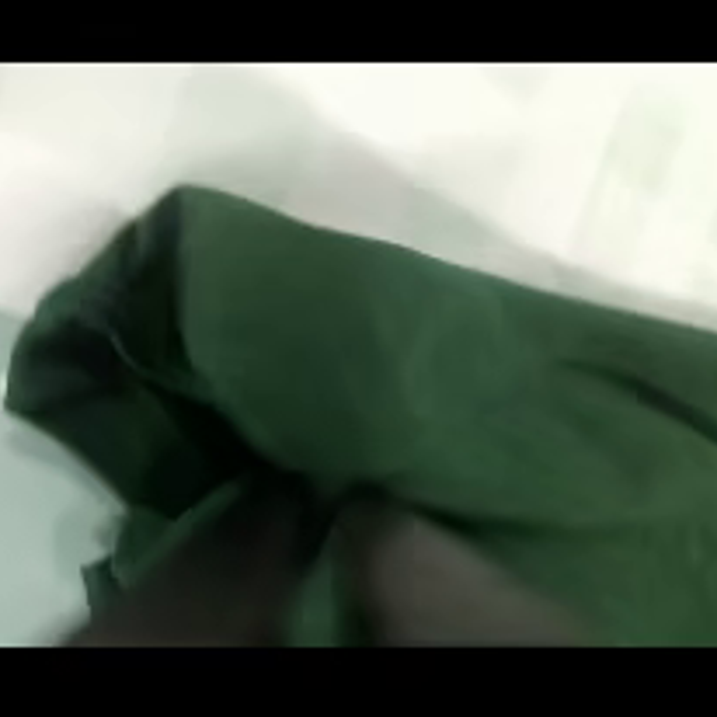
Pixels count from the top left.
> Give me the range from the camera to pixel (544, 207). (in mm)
297 mm
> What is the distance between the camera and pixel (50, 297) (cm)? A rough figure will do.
20 cm
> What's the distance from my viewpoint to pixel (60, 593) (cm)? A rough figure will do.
22 cm
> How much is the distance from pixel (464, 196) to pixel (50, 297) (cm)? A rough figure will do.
14 cm
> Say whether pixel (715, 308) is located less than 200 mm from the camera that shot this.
No
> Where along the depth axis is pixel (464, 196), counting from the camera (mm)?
275 mm
